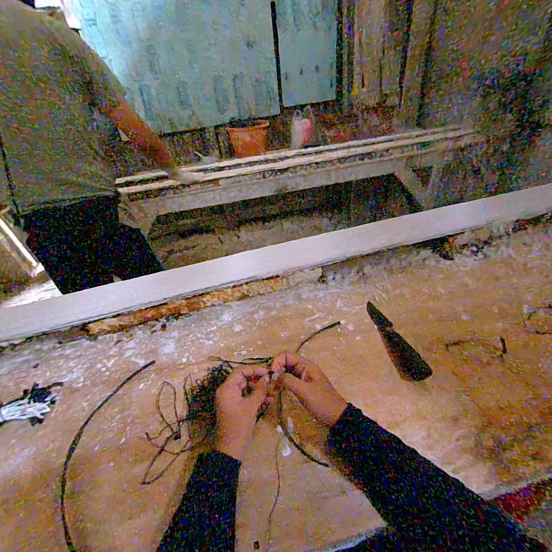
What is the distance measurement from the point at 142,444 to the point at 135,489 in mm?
58

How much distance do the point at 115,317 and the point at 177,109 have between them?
6.512 ft

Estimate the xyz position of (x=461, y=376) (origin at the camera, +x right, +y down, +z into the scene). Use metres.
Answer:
(0.283, 0.155, 0.422)

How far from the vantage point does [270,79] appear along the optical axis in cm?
201.8

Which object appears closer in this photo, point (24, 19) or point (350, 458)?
point (350, 458)

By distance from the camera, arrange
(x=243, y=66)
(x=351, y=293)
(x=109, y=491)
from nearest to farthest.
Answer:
1. (x=109, y=491)
2. (x=351, y=293)
3. (x=243, y=66)

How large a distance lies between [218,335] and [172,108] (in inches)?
81.69

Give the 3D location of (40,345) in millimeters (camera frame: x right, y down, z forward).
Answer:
(-533, 158, 590)

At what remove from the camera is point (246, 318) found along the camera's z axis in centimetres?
60.5

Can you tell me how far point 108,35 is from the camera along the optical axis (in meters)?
1.639

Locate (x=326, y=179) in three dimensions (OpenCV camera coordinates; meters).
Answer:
(0.269, -0.523, 1.497)

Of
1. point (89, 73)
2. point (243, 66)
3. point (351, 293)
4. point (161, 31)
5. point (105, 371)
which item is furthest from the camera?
point (243, 66)

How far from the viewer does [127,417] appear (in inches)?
17.45

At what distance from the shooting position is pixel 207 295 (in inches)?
24.58

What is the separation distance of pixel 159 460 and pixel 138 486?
0.122 feet

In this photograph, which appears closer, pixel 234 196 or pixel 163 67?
pixel 234 196

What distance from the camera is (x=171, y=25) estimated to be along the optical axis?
1729 millimetres

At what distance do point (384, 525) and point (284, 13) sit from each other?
248.5cm

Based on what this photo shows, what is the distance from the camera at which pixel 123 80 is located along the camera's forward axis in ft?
5.917

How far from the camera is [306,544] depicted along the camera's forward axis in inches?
12.67

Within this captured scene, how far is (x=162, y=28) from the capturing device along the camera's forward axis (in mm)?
1724

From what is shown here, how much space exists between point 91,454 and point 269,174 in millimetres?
1363
